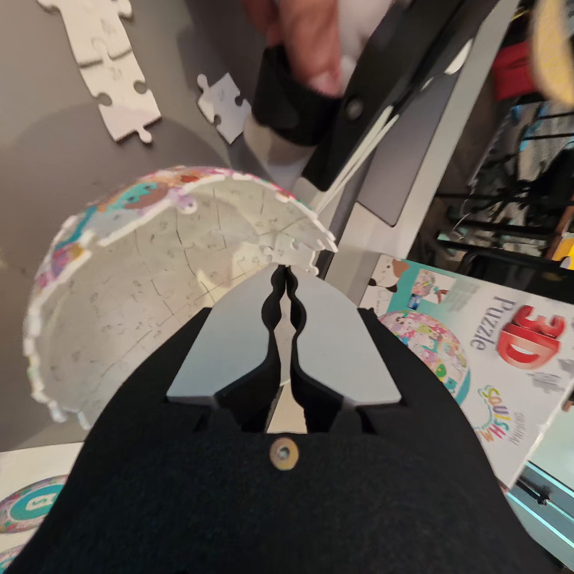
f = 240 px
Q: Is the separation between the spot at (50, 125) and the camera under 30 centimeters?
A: yes
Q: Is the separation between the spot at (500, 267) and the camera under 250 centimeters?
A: yes
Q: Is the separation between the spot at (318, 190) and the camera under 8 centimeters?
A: no
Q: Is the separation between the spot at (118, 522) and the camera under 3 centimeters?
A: no
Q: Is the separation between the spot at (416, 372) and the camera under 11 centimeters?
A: yes
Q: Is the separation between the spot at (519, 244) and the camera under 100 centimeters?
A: no
